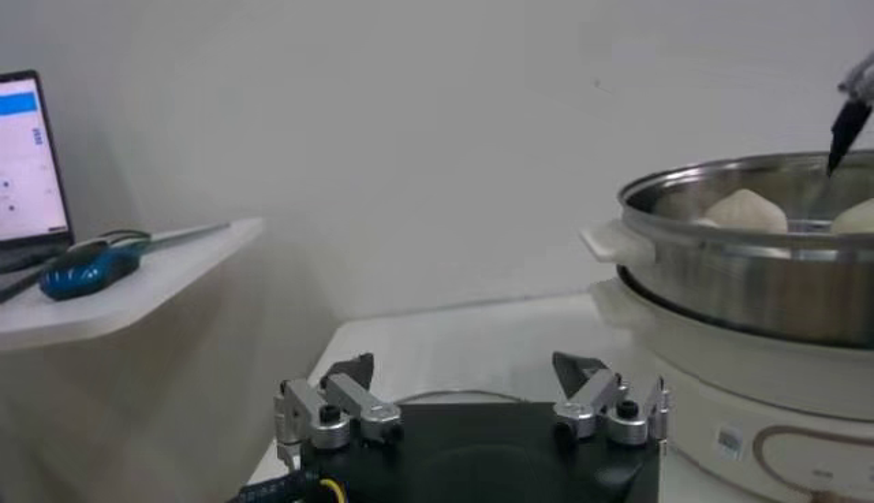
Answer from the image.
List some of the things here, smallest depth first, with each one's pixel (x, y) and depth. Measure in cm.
stainless steel steamer pot: [813, 284], 26.8 cm
white electric cooker: [774, 420], 31.1 cm
blue computer mouse: [86, 268], 41.2 cm
white steamed bun: [744, 209], 43.4 cm
laptop: [34, 218], 64.7 cm

